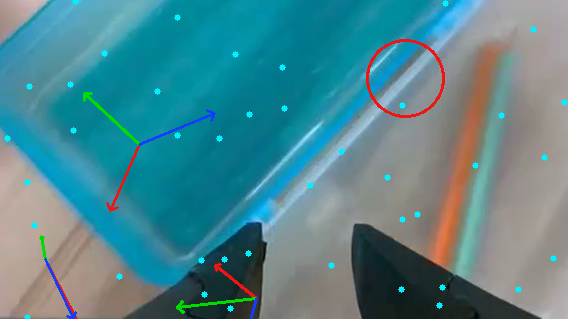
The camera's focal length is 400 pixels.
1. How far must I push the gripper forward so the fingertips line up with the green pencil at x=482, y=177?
9.6 cm.
